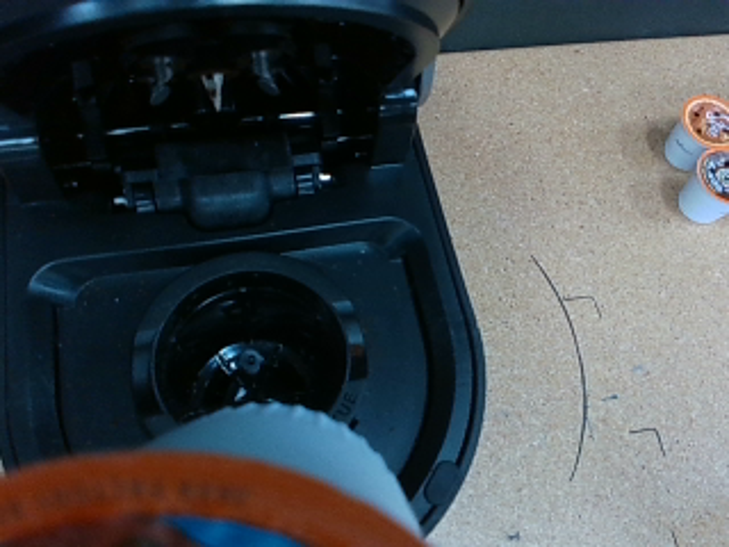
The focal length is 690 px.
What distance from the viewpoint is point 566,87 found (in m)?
0.583

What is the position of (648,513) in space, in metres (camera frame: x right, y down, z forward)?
(0.172, 0.152, 0.443)

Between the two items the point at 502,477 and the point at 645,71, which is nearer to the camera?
the point at 502,477

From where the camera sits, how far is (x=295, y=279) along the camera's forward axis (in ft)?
0.612

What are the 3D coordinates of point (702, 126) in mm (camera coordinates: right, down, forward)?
(252, -113, 541)

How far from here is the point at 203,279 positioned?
184mm

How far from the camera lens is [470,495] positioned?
43.3cm

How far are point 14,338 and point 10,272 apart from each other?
0.058ft

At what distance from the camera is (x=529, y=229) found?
0.520m

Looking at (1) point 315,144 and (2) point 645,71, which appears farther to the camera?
(2) point 645,71

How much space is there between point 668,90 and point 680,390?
0.872ft

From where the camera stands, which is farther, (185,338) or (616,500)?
(616,500)

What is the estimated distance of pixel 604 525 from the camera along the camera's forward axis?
43.7 centimetres

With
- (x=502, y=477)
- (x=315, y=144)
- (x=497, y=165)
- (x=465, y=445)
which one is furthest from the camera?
(x=497, y=165)

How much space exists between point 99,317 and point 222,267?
0.111ft

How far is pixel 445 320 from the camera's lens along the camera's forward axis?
0.614 ft

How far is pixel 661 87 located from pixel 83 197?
53.8 cm

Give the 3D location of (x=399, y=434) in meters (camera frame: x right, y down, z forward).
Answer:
(0.006, 0.042, 0.181)

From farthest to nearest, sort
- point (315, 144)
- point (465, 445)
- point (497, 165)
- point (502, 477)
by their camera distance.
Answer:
point (497, 165), point (502, 477), point (315, 144), point (465, 445)

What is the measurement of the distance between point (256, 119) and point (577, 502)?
0.347 m

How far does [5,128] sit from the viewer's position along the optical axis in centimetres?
16.3

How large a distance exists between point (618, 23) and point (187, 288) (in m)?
0.528

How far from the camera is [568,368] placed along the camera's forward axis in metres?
0.478
